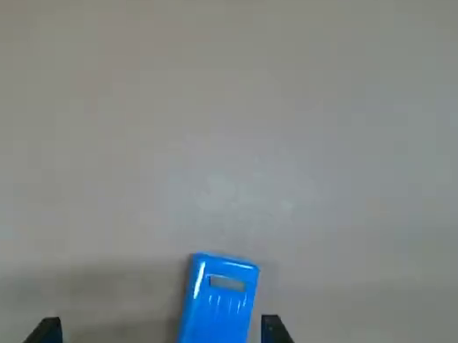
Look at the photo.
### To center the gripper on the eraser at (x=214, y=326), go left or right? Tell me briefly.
The eraser at (x=214, y=326) is positioned to the gripper's right.

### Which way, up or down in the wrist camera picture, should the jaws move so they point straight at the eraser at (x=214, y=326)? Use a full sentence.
Judging by the wrist camera, the tool tip reaches alignment with the eraser at (x=214, y=326) by moving down.

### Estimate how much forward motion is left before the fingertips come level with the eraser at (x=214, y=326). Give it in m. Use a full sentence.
The along-axis distance from the fingertips to the eraser at (x=214, y=326) works out to 0.108 meters.

